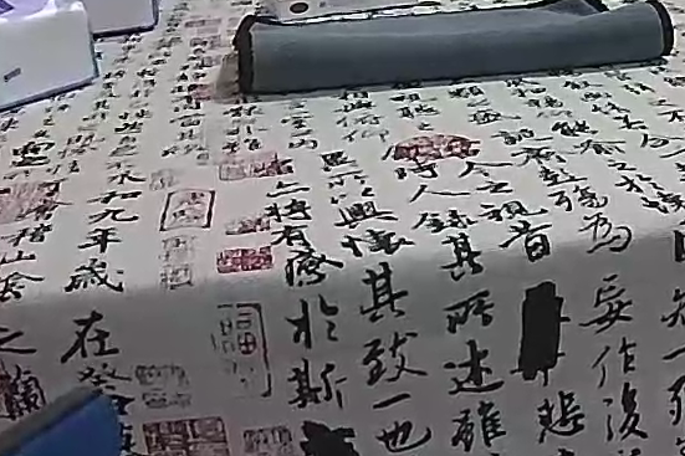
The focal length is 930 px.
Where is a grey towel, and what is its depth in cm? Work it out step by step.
Location: (451, 49)
Endpoints: (237, 60), (670, 18)
Apparent span = √((670 − 237)² + (60 − 18)²) = 435 px
Physical span ≈ 29.2 cm
Depth = focal length × physical span ÷ apparent span = 930 × 29.2 ÷ 435 = 62.4 cm
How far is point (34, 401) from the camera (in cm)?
35.0
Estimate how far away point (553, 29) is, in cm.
60.8
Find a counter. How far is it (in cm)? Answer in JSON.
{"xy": [546, 234], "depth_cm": 36.8}
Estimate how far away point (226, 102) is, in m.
0.578
